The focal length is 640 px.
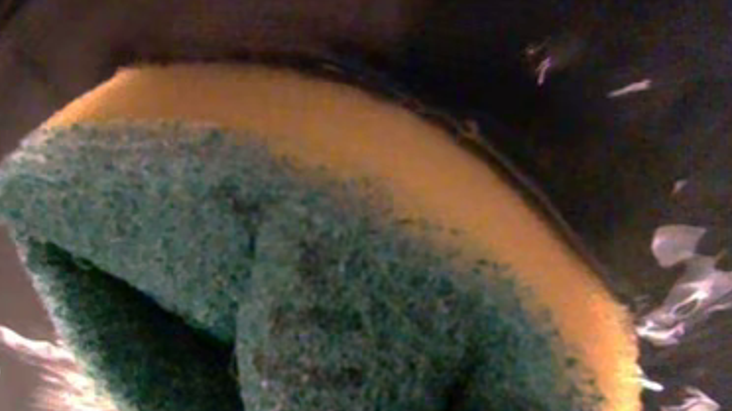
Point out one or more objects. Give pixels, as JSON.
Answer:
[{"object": "creased sponge", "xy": [300, 303]}]

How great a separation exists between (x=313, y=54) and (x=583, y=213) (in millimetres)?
41

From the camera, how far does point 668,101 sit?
0.266 ft

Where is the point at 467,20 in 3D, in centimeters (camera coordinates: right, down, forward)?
(1.2, -2.3, 7.9)

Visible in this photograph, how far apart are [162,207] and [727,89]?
0.069 m

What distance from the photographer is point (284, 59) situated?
0.083 metres

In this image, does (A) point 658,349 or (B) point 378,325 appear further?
(A) point 658,349

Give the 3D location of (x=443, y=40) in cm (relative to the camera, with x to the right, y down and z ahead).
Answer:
(0.9, -2.1, 8.0)

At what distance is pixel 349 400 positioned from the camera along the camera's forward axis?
70 millimetres

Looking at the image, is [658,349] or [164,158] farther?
[658,349]

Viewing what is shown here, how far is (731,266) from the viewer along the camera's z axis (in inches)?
3.46

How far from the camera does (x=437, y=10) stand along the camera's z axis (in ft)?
0.260

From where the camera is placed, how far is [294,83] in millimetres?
82

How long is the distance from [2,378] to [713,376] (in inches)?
4.47

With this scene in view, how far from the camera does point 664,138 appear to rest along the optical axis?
0.083 metres

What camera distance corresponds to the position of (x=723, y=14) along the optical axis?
0.252 ft

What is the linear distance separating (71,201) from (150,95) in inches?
0.65
